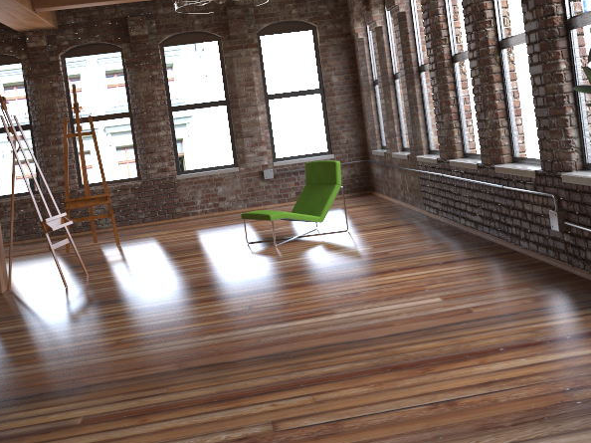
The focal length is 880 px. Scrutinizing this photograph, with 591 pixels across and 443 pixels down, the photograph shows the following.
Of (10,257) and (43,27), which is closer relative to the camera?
(10,257)

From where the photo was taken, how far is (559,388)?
3794 mm

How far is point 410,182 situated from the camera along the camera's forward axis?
431 inches

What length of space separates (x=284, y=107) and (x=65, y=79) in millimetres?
3328

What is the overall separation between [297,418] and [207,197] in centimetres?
987

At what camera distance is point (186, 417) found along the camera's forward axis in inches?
164

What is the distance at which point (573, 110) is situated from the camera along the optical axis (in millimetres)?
5922

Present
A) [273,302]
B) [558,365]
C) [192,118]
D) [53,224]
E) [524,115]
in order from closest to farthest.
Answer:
[558,365] < [273,302] < [524,115] < [53,224] < [192,118]

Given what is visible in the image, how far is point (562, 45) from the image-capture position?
19.3 feet

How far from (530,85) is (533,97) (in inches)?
19.9

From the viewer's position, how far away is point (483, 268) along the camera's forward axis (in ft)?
21.7

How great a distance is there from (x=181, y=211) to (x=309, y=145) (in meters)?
2.22

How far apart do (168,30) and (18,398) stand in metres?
9.20

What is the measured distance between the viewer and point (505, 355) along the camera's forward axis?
4.37 metres

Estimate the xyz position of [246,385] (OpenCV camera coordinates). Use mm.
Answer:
(-242, 814, 4530)

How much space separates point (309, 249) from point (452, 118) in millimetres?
1950

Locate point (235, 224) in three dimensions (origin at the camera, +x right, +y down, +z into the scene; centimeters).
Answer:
(-81, 3, 1203)

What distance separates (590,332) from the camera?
14.9 ft

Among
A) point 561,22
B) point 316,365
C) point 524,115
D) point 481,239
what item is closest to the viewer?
point 316,365

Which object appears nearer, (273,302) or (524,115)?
(273,302)

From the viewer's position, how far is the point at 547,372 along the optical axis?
158 inches

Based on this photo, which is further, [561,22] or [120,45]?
[120,45]

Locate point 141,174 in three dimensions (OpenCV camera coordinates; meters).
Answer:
(-2.33, -0.72, 13.57)
